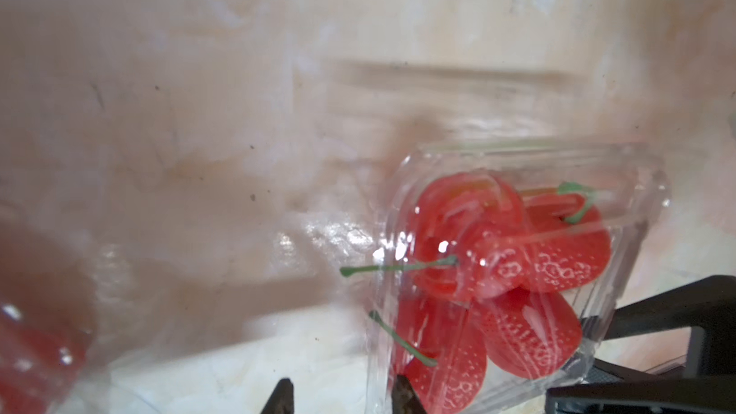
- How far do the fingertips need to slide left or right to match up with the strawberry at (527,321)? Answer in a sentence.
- For the fingers to line up with the strawberry at (527,321), the hand should shift 6.8 cm right.
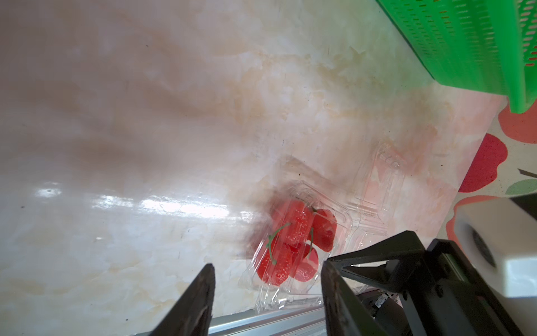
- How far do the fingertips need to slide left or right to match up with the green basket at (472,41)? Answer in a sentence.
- For the fingers to line up with the green basket at (472,41), the hand should shift 19.6 cm right.
